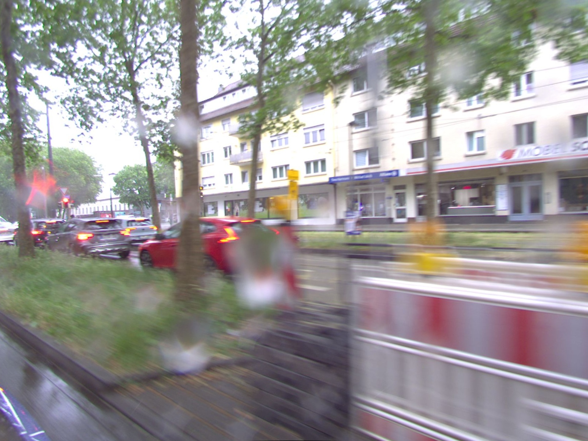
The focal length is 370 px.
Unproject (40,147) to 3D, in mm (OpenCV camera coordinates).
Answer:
(-16325, -4580, 23761)

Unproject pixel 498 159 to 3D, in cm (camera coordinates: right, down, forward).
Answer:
(1163, -335, 2068)

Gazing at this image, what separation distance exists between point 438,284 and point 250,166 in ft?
88.9

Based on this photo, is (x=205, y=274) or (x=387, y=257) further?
(x=205, y=274)

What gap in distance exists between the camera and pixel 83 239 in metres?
12.1

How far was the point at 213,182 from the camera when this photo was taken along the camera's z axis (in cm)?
4001

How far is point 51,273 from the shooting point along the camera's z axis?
325 inches

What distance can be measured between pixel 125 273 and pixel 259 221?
2924 mm

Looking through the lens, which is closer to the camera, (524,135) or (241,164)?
(524,135)

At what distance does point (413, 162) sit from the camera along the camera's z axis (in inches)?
991

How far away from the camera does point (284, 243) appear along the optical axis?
3.69 meters

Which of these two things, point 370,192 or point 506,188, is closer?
point 506,188

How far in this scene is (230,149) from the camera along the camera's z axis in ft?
124

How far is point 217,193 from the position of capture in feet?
129

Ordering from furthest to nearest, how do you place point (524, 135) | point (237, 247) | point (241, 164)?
point (241, 164), point (524, 135), point (237, 247)

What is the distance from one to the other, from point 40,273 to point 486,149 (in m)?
22.7

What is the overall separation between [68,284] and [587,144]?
73.7 ft

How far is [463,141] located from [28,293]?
23.2 m

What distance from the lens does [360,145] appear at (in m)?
27.8

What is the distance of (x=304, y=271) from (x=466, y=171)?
55.6 feet

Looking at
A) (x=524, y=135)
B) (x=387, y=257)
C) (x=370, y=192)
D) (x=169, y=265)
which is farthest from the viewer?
(x=370, y=192)

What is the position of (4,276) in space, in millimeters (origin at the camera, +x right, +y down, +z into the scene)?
(-7225, 1352, 9251)

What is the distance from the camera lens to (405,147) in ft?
83.1
